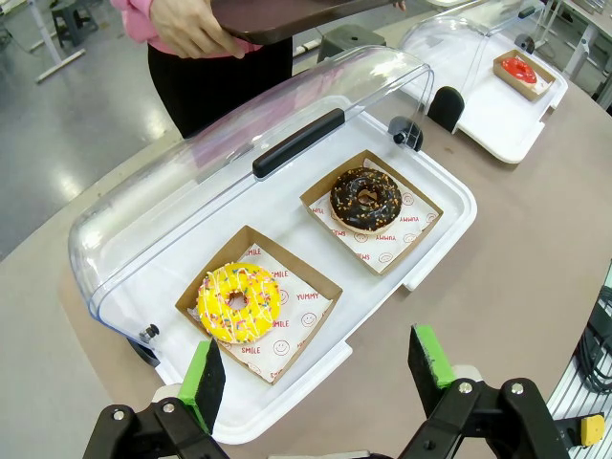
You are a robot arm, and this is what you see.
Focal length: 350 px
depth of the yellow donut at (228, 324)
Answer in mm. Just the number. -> 353
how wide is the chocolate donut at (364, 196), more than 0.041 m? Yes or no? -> Yes
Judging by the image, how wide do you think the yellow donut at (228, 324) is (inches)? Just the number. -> 4
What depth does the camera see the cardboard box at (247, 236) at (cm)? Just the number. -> 41
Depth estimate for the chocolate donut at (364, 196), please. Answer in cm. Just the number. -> 44
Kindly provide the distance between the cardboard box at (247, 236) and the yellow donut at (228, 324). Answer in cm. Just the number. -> 11
